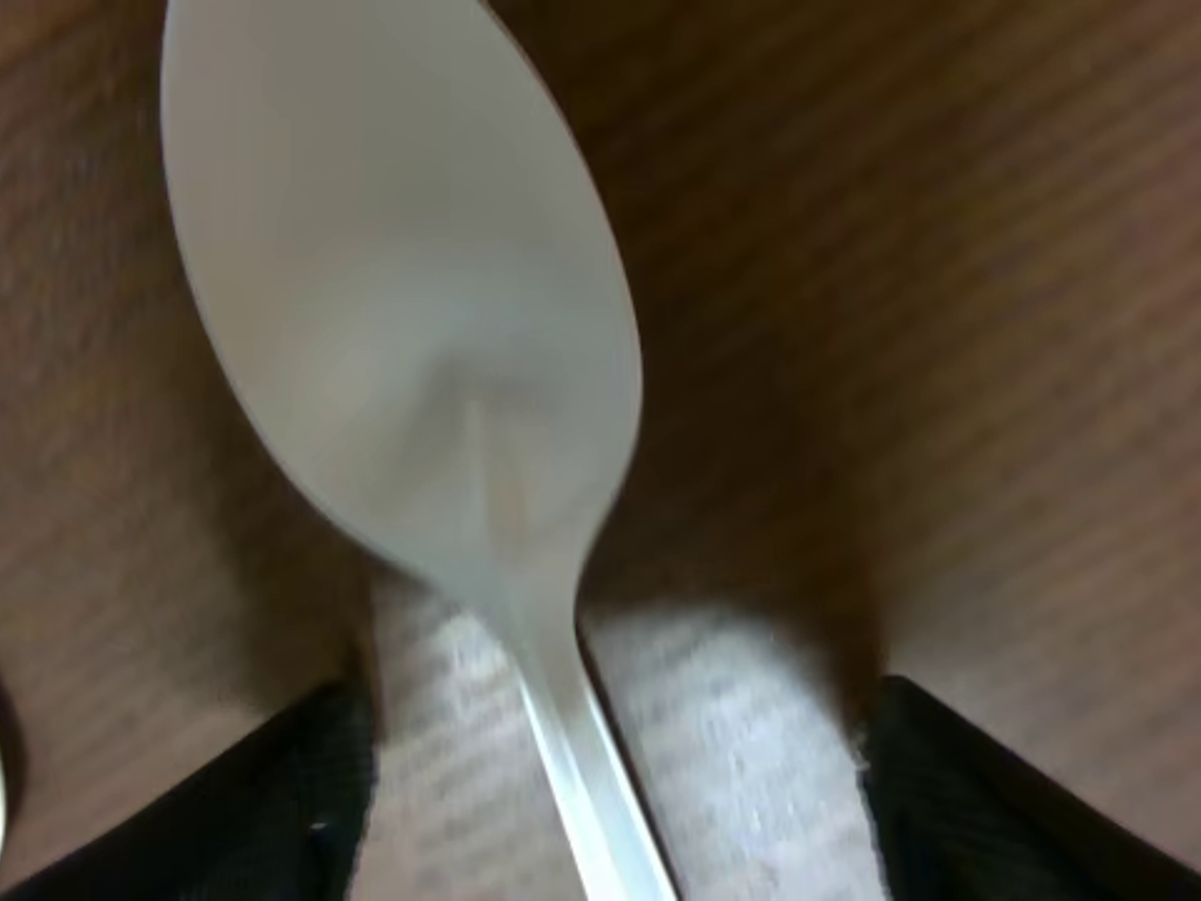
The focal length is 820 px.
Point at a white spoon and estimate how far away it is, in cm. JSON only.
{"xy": [396, 239], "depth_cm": 7.8}
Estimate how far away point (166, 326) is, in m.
0.08
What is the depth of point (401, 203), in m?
0.08
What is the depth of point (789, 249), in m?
0.08
